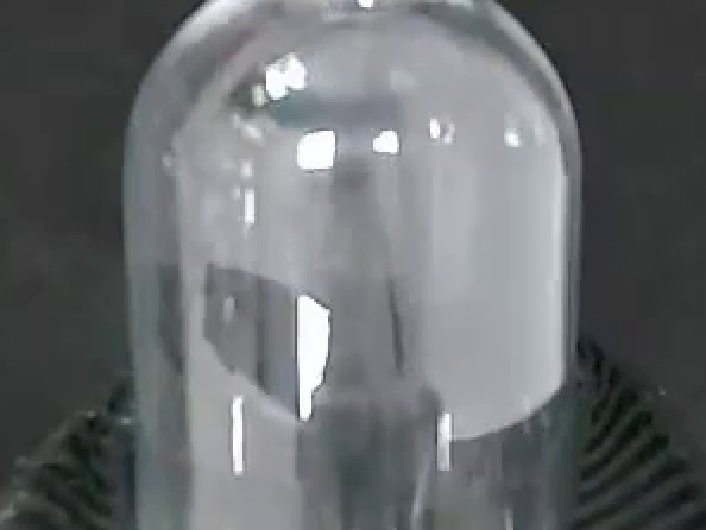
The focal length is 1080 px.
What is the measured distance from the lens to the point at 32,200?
15.2 cm

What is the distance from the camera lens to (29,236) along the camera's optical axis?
15.3cm

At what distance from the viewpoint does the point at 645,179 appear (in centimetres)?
18.0

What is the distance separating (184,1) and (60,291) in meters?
0.045

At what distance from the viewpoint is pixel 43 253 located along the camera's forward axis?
0.506ft

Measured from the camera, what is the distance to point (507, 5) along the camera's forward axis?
16.5cm

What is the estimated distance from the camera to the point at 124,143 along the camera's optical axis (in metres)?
0.153

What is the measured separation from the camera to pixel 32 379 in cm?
15.9

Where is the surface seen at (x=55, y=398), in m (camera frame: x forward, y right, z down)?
(0.160, -0.043, 0.019)

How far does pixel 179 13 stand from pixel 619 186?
0.077 metres

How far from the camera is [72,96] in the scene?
0.491ft

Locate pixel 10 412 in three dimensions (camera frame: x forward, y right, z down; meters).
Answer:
(0.159, -0.049, 0.021)

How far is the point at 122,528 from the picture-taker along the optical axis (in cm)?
10.5

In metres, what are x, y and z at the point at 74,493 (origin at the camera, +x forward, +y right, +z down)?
(0.107, -0.027, 0.022)
